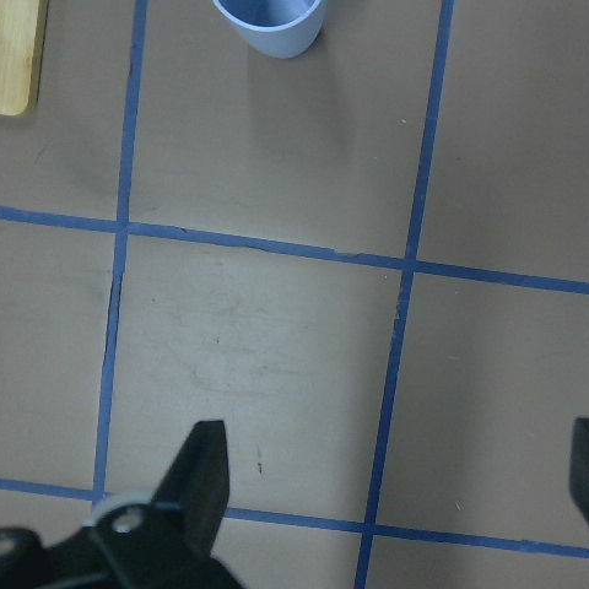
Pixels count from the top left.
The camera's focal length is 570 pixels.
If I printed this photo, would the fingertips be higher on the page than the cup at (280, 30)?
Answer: No.
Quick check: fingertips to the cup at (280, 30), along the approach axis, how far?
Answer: Close to 24.2 centimeters.
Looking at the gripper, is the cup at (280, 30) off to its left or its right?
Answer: Left, that's it.
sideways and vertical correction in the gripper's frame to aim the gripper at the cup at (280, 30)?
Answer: Move the gripper 6.6 centimeters left and 15.9 centimeters up.
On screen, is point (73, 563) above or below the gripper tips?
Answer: Point (73, 563) appears below the gripper tips in the image.
